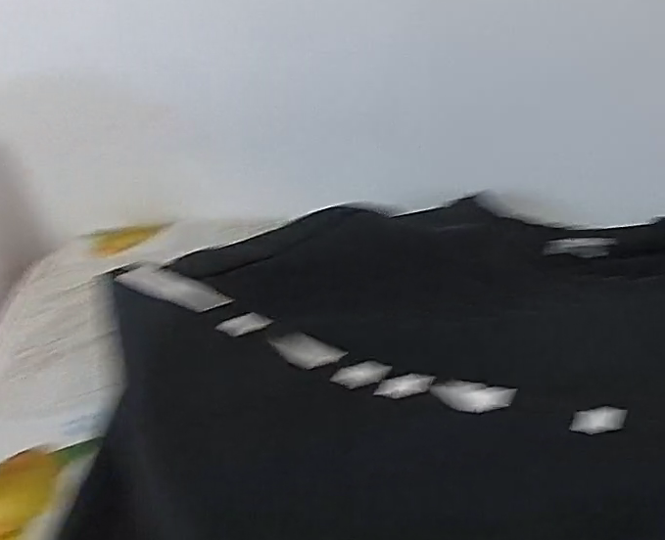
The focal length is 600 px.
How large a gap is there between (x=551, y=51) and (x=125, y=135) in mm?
314

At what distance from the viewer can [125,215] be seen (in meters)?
0.476

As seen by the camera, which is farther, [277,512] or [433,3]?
[433,3]

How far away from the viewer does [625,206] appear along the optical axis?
45.9cm

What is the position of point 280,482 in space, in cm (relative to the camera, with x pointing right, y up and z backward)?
(-2.5, -9.4, -26.0)

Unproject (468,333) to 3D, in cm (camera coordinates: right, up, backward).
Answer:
(7.7, -3.6, -33.7)

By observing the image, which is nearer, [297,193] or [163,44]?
[163,44]

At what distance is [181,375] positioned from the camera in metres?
0.304

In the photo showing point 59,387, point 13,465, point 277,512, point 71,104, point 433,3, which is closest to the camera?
point 277,512

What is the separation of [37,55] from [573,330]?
0.429 metres

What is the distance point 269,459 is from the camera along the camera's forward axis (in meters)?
0.271

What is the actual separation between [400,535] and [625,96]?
35.8 centimetres

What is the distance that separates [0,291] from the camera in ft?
1.526

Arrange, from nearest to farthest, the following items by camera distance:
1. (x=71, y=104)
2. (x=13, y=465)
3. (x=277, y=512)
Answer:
1. (x=277, y=512)
2. (x=13, y=465)
3. (x=71, y=104)

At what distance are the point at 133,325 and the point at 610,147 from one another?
364mm

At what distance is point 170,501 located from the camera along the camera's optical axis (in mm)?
249

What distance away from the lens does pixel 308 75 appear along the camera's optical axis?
41.7cm

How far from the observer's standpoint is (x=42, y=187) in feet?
1.512

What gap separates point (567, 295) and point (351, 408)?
176 mm

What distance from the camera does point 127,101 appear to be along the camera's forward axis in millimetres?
425

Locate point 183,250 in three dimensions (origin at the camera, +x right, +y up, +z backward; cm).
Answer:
(-11.1, 1.7, -44.4)

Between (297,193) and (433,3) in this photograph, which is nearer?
(433,3)

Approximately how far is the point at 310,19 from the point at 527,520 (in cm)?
34.1
